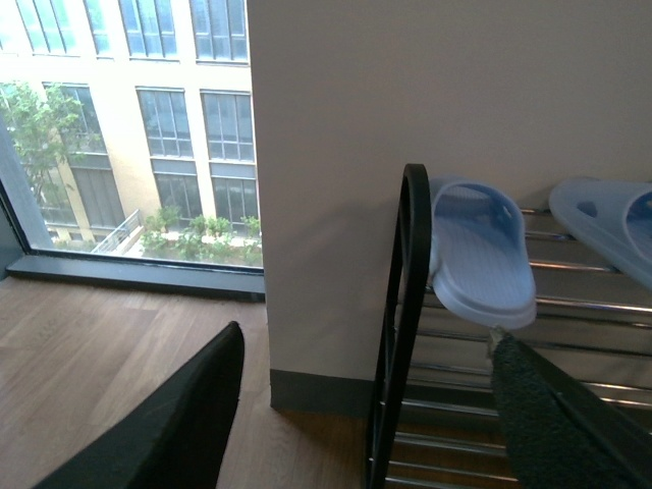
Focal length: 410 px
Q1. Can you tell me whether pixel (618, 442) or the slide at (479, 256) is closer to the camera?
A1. pixel (618, 442)

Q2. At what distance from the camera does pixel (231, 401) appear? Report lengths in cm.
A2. 9.0

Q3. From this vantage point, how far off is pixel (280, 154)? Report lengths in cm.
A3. 48.1

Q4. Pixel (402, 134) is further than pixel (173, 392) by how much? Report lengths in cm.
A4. 38.2

